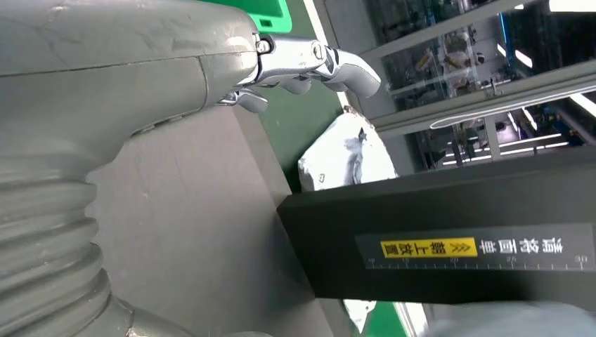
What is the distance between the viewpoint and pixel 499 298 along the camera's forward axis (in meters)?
0.273

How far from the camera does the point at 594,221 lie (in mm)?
215
